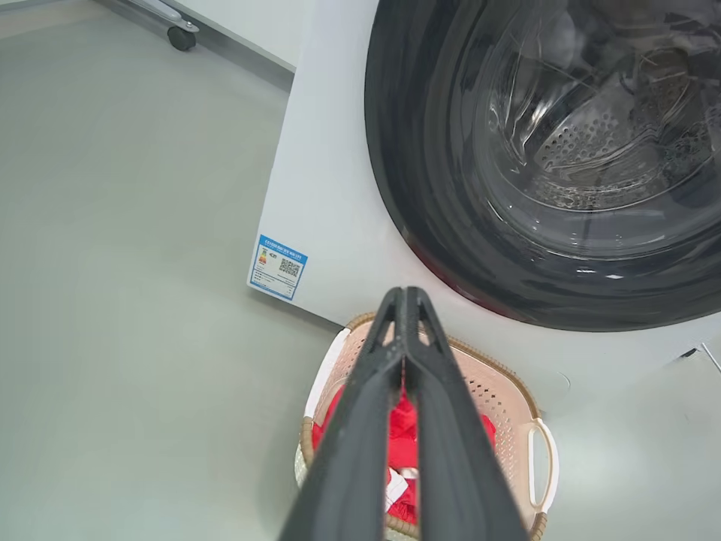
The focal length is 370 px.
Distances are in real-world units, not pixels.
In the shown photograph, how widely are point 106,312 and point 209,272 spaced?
15.3cm

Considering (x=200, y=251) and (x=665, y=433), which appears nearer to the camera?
(x=200, y=251)

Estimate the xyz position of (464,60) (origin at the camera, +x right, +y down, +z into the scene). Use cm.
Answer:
(8.9, -18.0, 31.0)

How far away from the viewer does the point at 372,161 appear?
0.383 meters

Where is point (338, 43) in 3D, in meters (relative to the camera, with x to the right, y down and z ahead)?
(-0.019, -0.205, 0.339)

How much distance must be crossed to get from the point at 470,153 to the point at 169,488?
49.0cm

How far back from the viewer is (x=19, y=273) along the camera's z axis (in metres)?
0.512

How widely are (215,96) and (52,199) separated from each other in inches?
19.93

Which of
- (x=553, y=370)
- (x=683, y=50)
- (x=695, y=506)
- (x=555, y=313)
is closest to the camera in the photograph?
(x=683, y=50)

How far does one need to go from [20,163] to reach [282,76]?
708 mm

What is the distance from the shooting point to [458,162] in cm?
37.0

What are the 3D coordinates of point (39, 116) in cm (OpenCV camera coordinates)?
(-57.6, -27.6, 70.3)

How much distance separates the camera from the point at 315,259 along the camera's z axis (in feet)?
1.699

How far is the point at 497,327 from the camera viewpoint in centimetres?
50.6

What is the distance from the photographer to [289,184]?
0.452 metres

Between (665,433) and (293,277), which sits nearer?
(293,277)

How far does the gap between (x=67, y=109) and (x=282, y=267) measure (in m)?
0.571

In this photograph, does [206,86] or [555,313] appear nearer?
[555,313]

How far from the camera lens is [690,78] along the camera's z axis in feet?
0.984

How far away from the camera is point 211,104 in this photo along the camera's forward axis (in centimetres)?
94.4

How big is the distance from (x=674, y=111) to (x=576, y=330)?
265mm

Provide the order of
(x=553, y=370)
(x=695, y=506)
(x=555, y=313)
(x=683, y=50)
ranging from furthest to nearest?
(x=695, y=506), (x=553, y=370), (x=555, y=313), (x=683, y=50)

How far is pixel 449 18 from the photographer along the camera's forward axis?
0.945 feet
